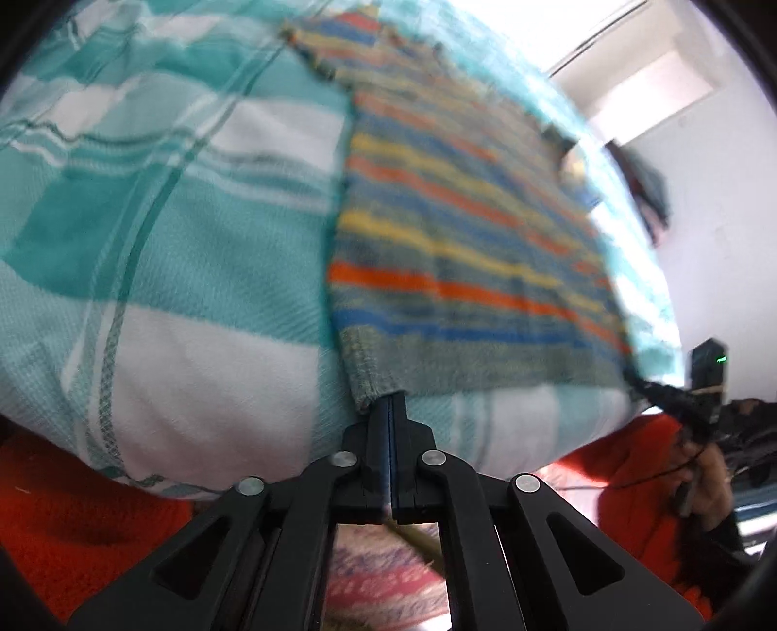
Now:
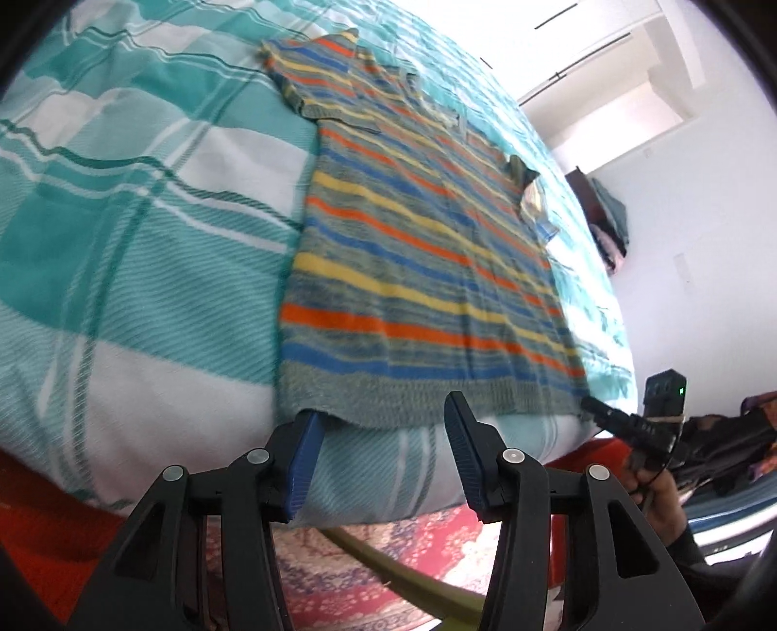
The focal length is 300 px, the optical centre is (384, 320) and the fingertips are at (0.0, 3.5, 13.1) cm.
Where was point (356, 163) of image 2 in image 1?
[394, 127]
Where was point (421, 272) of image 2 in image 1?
[471, 232]
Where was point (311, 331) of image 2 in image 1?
[362, 291]
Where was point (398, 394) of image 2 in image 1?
[453, 357]
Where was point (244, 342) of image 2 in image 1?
[286, 301]
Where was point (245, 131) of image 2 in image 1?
[278, 100]
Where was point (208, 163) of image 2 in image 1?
[241, 131]
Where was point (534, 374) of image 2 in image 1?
[589, 343]
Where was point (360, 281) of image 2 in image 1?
[410, 240]
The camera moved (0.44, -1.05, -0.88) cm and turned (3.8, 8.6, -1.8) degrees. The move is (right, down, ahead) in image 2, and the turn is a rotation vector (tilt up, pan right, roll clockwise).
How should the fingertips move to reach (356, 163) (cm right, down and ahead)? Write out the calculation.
Match in image 1: (394, 127)
Lens distortion: too large to triangulate
Depth by eye ≈ 20.8 cm
Right of the camera ≈ -2.2 cm
Down from the camera ≈ -12.2 cm
From the fingertips = (right, down, depth) - fingertips = (-2.2, -12.2, 20.8) - (0.0, 3.5, 13.1) = (-2.2, -15.7, 7.7) cm
Would closing now pinch that exact spot? no
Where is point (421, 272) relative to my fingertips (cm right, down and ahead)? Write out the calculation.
Match in image 1: (471, 232)
Lens distortion: too large to triangulate
Depth by eye ≈ 20.6 cm
Right of the camera = (x - centre x) * depth / focal length = (421 - 384) * 20.6 / 300 = 2.5 cm
Down from the camera = (y - centre y) * depth / focal length = (272 - 320) * 20.6 / 300 = -3.3 cm
From the fingertips = (right, down, depth) - fingertips = (2.5, -3.3, 20.6) - (0.0, 3.5, 13.1) = (2.5, -6.8, 7.5) cm
Would closing now pinch that exact spot? no
